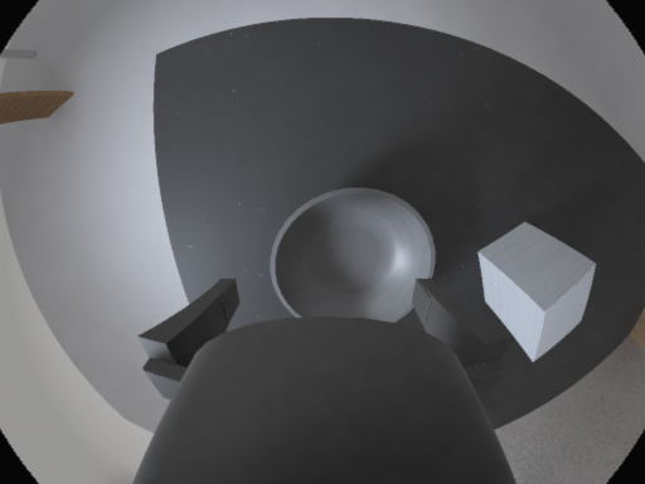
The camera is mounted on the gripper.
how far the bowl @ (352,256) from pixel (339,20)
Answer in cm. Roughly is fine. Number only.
17
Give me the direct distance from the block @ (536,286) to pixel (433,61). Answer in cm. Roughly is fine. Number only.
17
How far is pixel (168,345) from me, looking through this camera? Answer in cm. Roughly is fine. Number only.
5
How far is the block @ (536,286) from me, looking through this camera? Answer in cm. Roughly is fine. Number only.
10
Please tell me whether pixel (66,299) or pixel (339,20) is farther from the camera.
pixel (66,299)
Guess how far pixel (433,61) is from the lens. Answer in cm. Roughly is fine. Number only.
11
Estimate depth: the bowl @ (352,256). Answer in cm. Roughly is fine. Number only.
16
